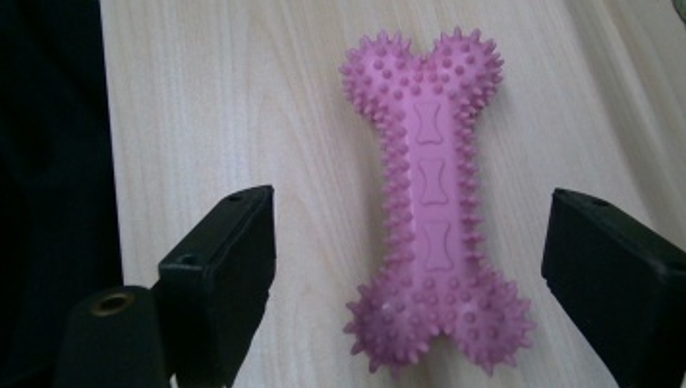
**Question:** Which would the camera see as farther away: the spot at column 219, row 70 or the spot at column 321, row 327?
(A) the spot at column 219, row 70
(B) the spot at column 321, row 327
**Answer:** A

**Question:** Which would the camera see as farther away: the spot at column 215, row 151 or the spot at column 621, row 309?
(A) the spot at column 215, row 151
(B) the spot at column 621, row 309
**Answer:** A

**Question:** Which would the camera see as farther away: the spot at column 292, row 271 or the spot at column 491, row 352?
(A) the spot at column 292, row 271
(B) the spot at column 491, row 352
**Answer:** A

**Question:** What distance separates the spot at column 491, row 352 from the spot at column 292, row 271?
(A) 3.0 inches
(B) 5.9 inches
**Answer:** A

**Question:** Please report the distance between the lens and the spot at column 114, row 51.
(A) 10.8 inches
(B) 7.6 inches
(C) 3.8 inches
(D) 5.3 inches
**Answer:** B

